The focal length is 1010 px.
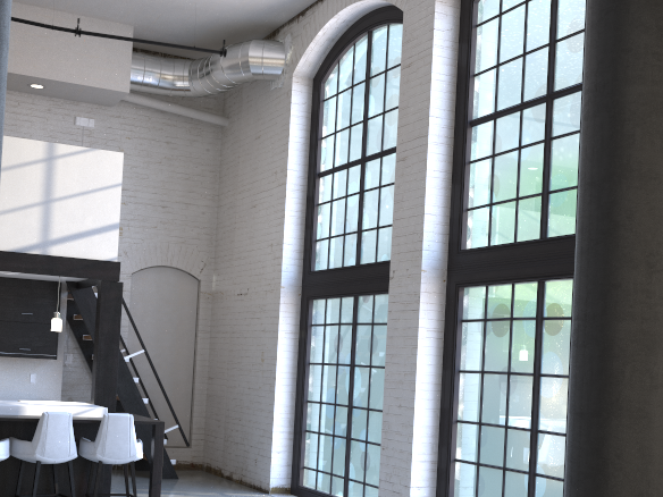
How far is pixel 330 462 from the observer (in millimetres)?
10487

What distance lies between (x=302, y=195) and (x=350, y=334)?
1.94 meters

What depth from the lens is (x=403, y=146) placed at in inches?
359

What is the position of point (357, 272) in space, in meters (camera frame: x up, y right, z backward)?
(-0.25, 0.26, -10.26)

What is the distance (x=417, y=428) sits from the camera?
8480 mm

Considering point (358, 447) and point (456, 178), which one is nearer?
point (456, 178)

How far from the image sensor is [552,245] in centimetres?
749

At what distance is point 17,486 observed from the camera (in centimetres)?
879

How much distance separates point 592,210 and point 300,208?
7.10 metres

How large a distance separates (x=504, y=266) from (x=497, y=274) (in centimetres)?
11

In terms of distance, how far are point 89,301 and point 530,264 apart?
5.93 m

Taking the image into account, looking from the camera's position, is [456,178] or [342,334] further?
[342,334]

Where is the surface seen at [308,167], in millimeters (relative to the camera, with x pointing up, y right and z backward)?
(918, -266, -11594)

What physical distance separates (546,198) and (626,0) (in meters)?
3.19

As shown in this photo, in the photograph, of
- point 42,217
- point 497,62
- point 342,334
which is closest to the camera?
point 497,62

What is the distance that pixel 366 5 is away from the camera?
1035 centimetres

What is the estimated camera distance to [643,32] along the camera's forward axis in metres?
4.55

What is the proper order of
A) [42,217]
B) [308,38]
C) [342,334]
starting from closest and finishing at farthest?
[42,217], [342,334], [308,38]

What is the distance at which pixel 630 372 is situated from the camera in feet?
14.3

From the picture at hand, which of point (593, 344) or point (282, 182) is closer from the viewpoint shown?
point (593, 344)

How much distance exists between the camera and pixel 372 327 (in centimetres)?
995

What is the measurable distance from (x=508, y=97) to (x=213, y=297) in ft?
20.0

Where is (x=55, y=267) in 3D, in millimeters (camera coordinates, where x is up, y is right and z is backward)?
(-185, -2690, -9800)
